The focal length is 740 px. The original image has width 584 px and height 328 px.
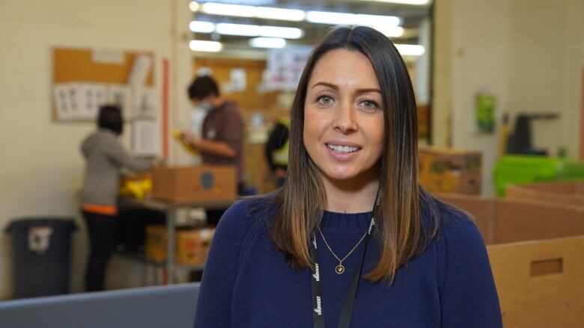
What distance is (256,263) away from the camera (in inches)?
55.6

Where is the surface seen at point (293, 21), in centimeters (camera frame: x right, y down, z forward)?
(3, -237, 1223)

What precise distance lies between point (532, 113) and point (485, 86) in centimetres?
57

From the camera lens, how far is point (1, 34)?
18.2 ft

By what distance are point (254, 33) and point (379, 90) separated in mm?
11972

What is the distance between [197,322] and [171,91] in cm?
501

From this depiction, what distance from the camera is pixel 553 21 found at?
7488mm

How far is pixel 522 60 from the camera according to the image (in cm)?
787

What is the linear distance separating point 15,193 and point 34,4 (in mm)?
1466

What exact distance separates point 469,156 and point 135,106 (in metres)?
2.86

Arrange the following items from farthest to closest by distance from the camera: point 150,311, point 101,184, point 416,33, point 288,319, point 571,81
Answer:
point 416,33 > point 571,81 > point 101,184 > point 150,311 > point 288,319

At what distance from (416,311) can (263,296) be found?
0.92 feet

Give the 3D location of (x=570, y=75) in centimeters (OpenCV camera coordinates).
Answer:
(276, -87, 730)

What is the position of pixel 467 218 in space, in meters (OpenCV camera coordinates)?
(0.33, 0.10, 1.41)

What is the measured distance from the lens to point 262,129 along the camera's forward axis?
429 inches

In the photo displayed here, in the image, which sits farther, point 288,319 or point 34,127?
point 34,127

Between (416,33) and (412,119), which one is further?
(416,33)

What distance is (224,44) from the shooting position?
14.5 metres

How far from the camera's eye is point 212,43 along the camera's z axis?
14.0m

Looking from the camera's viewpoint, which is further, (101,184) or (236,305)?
(101,184)

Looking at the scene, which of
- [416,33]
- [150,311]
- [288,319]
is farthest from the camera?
[416,33]

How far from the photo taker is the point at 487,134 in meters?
7.95

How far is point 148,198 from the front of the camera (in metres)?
5.43
